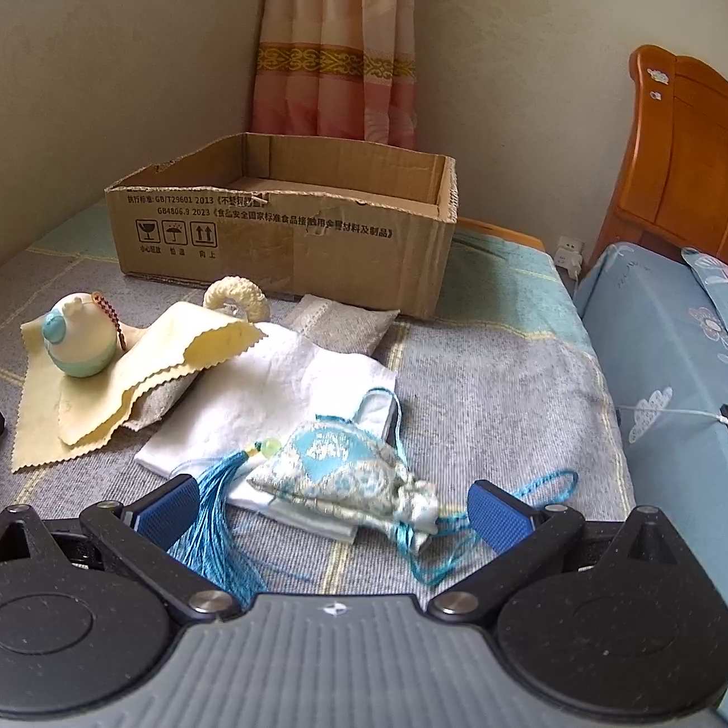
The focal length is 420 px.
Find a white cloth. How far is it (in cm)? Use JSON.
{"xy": [288, 380], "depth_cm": 20.8}
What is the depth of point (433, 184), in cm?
42.6
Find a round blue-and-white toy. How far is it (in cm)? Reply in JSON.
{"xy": [79, 332], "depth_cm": 19.2}
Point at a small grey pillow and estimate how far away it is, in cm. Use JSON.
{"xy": [337, 327], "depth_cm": 24.4}
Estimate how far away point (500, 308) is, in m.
0.30
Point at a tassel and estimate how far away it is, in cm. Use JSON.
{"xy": [207, 547], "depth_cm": 15.0}
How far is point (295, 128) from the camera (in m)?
0.74
